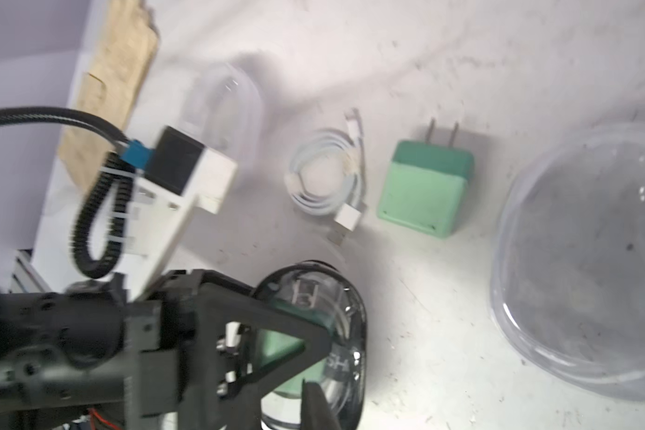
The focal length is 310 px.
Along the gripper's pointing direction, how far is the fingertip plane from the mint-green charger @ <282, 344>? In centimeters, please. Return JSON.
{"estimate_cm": 7.1}
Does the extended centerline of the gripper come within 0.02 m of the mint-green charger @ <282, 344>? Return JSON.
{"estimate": false}
